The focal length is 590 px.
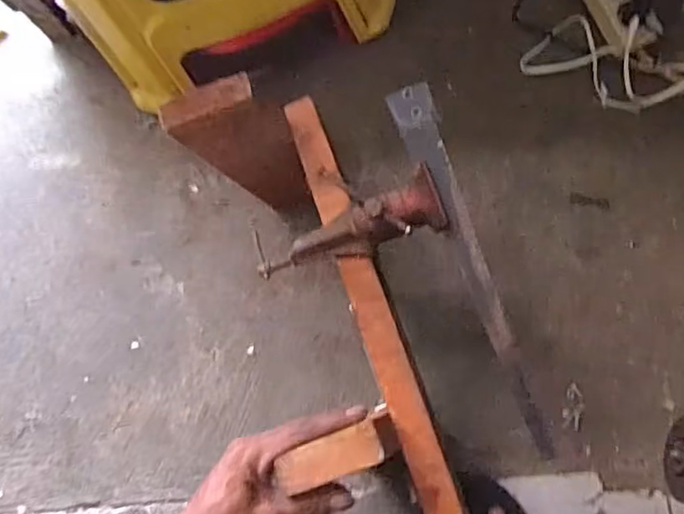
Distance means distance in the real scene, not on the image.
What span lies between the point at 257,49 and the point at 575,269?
49.5 cm

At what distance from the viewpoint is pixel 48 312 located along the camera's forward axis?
778 millimetres

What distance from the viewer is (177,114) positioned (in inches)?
19.80

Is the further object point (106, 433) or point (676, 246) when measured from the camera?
point (106, 433)

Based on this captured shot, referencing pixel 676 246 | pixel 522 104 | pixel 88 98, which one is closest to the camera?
pixel 676 246

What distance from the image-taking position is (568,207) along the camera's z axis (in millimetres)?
697

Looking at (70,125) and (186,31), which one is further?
(70,125)

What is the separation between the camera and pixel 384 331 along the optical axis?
0.535m

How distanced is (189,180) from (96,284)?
0.165 metres

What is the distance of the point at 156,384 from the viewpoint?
29.26 inches

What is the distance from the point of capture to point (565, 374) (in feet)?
2.185

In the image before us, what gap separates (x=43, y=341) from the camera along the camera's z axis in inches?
30.44

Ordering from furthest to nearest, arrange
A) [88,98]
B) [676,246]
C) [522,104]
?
[88,98] > [522,104] > [676,246]

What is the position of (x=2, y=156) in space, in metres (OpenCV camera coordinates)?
(-0.442, -0.140, 0.845)

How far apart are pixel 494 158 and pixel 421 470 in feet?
1.272

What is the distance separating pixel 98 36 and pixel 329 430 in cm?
53.2

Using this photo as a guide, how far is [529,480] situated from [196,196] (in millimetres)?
524

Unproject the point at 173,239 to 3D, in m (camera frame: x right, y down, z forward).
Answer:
(-0.205, -0.026, 0.778)

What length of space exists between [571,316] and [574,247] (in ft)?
0.273

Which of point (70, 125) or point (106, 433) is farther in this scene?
point (70, 125)

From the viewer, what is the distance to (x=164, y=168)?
0.795 metres

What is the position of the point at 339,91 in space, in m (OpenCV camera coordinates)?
(0.001, -0.221, 0.768)

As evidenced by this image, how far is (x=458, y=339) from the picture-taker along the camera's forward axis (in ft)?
2.280
